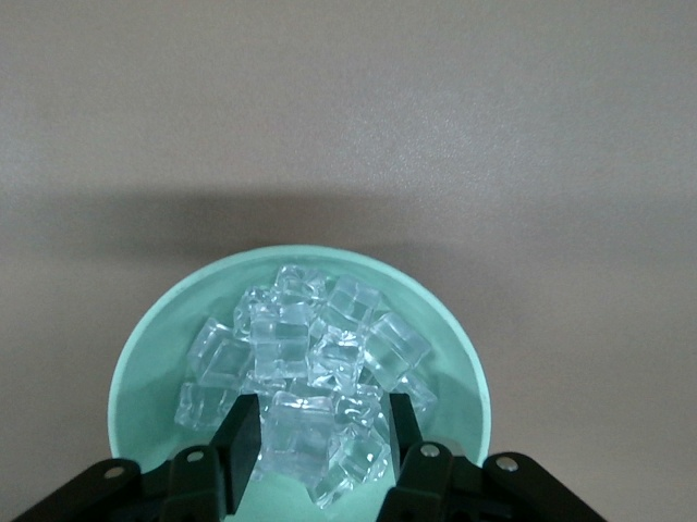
(1) Which lies at the greater depth: pixel [254, 336] or pixel [16, 285]?
Solution: Pixel [16, 285]
(2) From the ice at [316, 348], how far is the bowl at [142, 371]?
Solution: About 6.4 cm
(3) Need depth of the ice at [316, 348] from the camera.
Solution: About 16.7 cm
(4) Depth to the bowl at [142, 371], please.
Solution: About 15.2 cm
